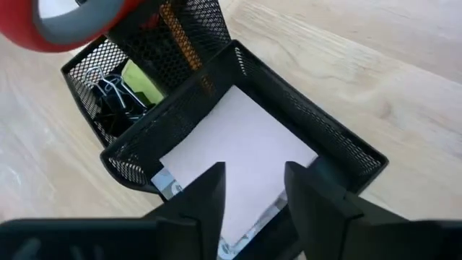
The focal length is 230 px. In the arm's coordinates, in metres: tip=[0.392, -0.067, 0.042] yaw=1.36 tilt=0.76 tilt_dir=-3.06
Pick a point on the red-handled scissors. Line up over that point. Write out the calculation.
Red-handled scissors: pixel (53, 35)
Where the gripper would land: (267, 184)
Error right in the picture ≈ -0.040 m
Error up in the picture ≈ 0.023 m
Picture right, in the arm's axes = (cos(yaw), sin(yaw)) = (cos(1.36), sin(1.36)) = (0.209, 0.978)
Picture up, in the arm's axes = (-sin(yaw), cos(yaw)) = (-0.978, 0.209)
Move = error right × picture right + error up × picture up = -0.040 × (0.209, 0.978) + 0.023 × (-0.978, 0.209) = (-0.031, -0.034) m
Target = tip + move = (0.392, -0.067) + (-0.031, -0.034) = (0.361, -0.101) m
Length of the move = √((-0.031)² + (-0.034)²) = 0.046 m
Lined up to begin with (within 0.02 m)? 0.046 ≥ 0.02, so no
